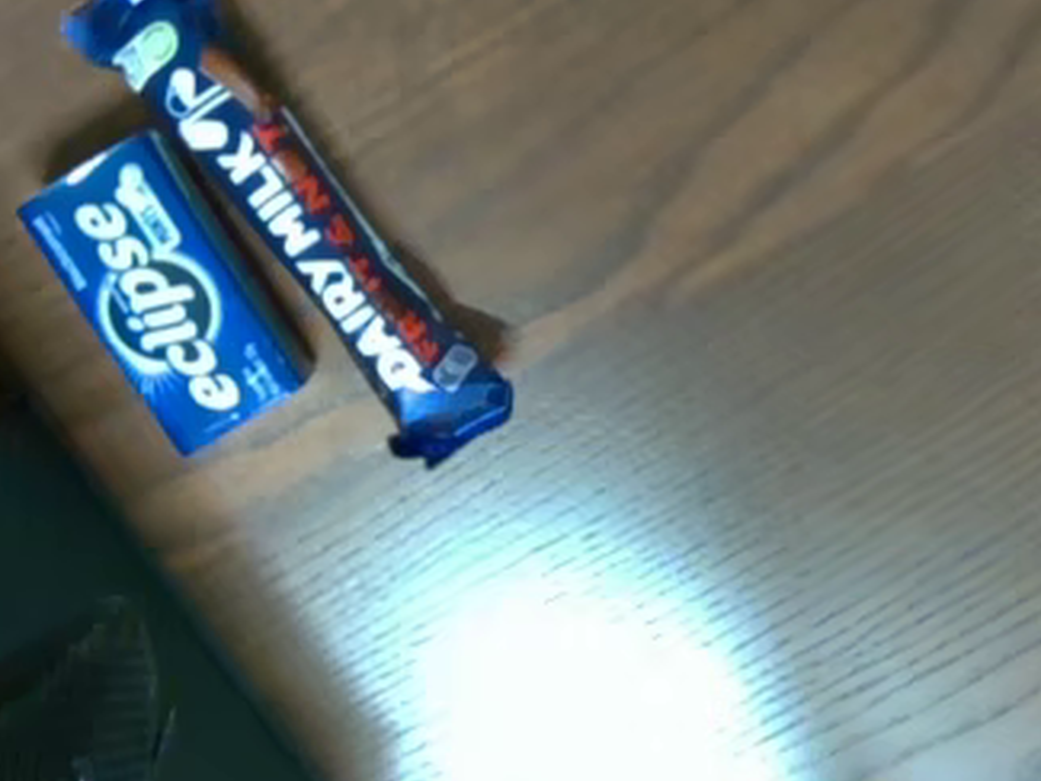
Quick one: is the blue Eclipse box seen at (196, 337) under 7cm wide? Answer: Yep.
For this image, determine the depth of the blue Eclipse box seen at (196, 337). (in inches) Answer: 10.5
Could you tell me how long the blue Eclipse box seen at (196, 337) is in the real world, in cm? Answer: 7.5
